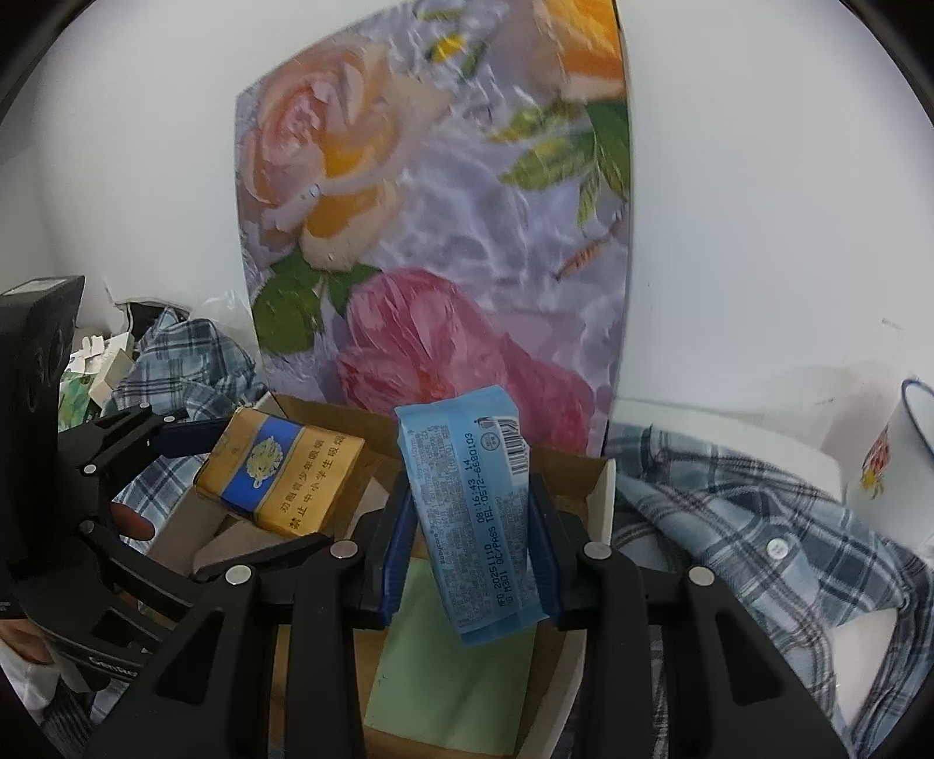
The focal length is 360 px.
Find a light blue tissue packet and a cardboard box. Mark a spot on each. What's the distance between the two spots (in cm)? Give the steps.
Light blue tissue packet: pixel (465, 452), depth ≈ 10.4 cm
Cardboard box: pixel (582, 486), depth ≈ 17.9 cm
Gap across the image ≈ 7.0 cm
Depth gap = 17.9 − 10.4 = 7.5 cm
Distance = √(gap across the image² + depth gap²) = √(7.0² + 7.5²) = 10.3 cm
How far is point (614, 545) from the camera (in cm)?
15.2
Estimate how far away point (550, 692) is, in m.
0.104
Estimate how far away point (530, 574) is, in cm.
10.1
